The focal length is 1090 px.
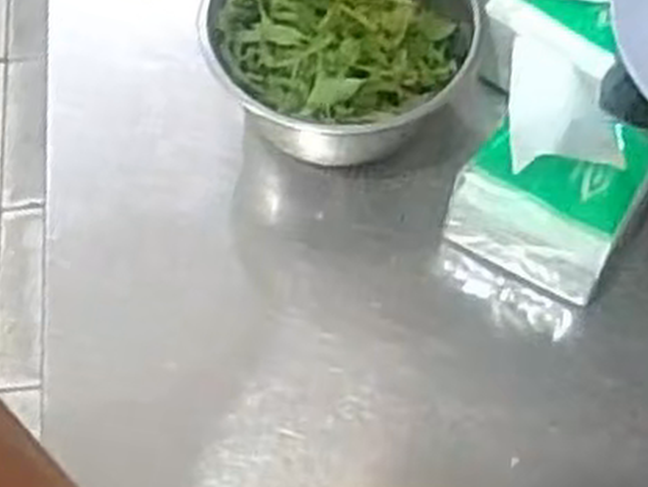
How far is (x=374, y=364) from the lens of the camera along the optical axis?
2.085 feet

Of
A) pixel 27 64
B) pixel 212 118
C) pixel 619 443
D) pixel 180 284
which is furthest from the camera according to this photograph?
pixel 27 64

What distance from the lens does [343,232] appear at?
692 mm

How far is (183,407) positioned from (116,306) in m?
0.083

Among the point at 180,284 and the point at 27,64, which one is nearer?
the point at 180,284

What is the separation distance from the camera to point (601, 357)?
64.5 centimetres

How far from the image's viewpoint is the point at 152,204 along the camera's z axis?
2.327 feet

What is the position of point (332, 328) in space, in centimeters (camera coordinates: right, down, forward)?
(0.5, 5.0, 65.4)

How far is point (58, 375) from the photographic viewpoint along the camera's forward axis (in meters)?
0.639

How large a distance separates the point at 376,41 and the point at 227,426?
24.3 centimetres

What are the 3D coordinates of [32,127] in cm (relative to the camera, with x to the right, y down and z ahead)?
(-49.4, -19.6, 181.7)

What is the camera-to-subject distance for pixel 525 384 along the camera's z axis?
2.082ft

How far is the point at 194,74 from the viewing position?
0.780 metres

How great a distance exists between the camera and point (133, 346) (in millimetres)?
653

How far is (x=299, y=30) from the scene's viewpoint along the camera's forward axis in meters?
0.677

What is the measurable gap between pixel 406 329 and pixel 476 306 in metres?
0.047

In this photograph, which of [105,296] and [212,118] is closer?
[105,296]

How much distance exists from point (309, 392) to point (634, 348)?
19.2cm

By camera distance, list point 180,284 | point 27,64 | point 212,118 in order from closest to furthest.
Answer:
point 180,284
point 212,118
point 27,64

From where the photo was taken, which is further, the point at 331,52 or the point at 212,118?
the point at 212,118

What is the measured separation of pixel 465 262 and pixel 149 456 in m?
0.221

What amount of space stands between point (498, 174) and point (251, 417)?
198 millimetres

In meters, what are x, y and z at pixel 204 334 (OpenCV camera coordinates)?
(-0.072, 0.055, 0.658)
